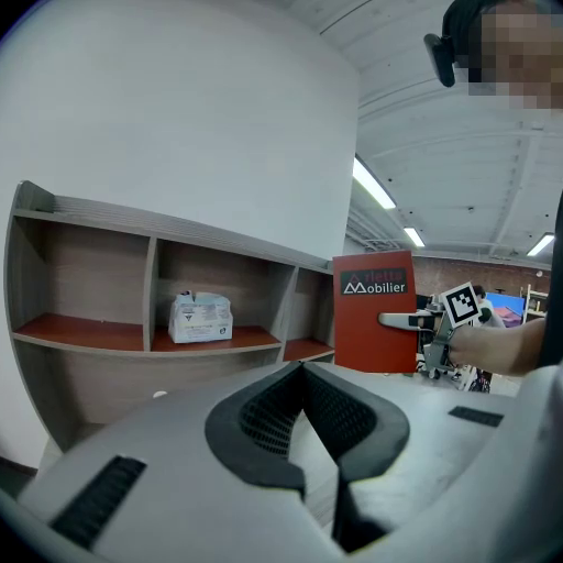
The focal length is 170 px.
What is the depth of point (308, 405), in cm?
9.7
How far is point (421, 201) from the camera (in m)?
2.455
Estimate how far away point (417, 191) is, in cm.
223.4
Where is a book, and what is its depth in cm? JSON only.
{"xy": [374, 320], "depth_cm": 31.2}
